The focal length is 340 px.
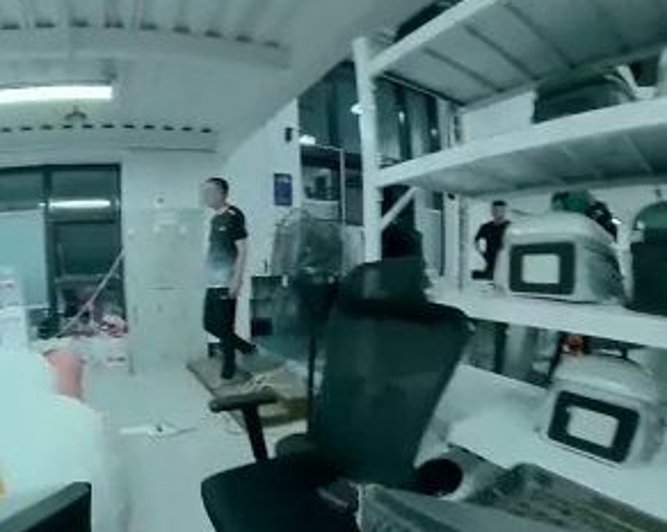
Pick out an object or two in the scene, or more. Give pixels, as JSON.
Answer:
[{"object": "black office chair", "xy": [320, 482]}]

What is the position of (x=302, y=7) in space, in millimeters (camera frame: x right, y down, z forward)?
(-92, -1527, 1882)

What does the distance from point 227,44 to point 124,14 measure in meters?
0.714

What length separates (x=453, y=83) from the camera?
1.351 m

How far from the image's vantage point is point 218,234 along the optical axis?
267.4 cm

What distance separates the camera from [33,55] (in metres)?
1.538

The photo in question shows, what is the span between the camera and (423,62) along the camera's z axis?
1.218 metres

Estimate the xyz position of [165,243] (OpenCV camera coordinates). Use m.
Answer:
(-1.626, -0.268, 3.152)

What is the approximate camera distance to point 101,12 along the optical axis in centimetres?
157.0

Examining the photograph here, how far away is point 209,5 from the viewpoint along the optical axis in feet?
5.741

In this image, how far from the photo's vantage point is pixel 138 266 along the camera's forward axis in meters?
2.989

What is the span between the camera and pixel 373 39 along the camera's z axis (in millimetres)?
1298
